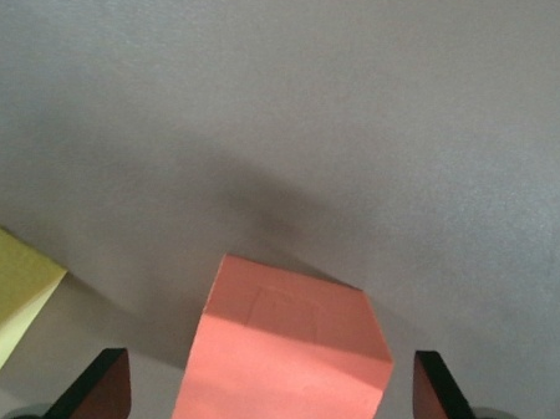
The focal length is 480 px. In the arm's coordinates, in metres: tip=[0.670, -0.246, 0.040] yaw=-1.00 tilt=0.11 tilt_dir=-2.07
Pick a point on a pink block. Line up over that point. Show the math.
Pink block: at (288, 373)
Where the gripper would land: (271, 377)
Offset right in the image: about 0.006 m
Offset up in the image: about 0.011 m
Image right, in the arm's axes = (cos(yaw), sin(yaw)) = (cos(-1.00), sin(-1.00)) = (0.540, -0.841)
Image up, in the arm's axes = (-sin(yaw), cos(yaw)) = (0.841, 0.540)
Move = offset right * image right + offset up * image up = 0.006 * (0.540, -0.841) + 0.011 * (0.841, 0.540) = (0.012, 0.001) m
Target = tip + move = (0.670, -0.246) + (0.012, 0.001) = (0.682, -0.245) m
Distance to move = sqrt(0.012^2 + 0.001^2) = 0.012 m
Lined up before the move (within 0.02 m)? 0.012 < 0.02, so yes
